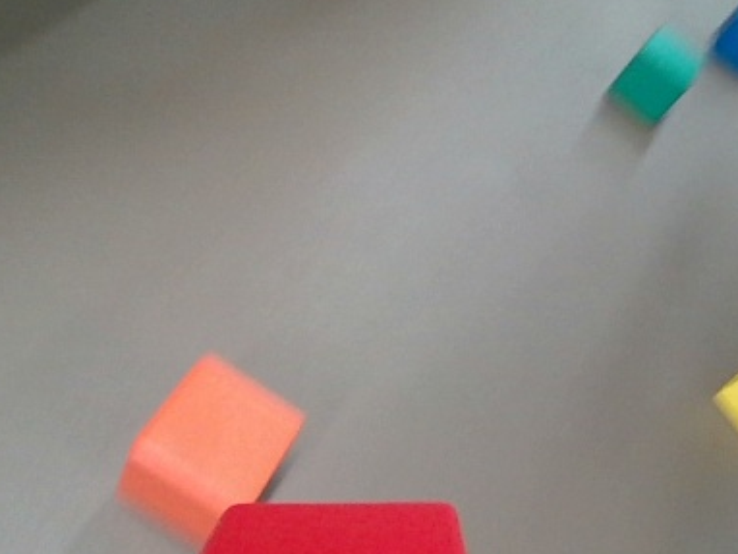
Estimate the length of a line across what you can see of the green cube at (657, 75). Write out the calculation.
True size ~ 4.9 cm
Opposite edges: (634, 56), (680, 94)
Size in the image = sqrt((680 - 634)**2 + (94 - 56)**2) = 60 px
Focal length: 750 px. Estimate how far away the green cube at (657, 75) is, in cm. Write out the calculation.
Distance from the camera = focal length * true size / size in the image = 750 * 4.9 / 60 = 61.3 cm
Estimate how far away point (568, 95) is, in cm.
61.7
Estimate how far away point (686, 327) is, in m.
0.522
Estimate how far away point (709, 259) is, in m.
0.577
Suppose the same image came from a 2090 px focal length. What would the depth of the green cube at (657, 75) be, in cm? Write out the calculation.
Distance from the camera = focal length * true size / size in the image = 2090 * 4.9 / 60 = 170.7 cm
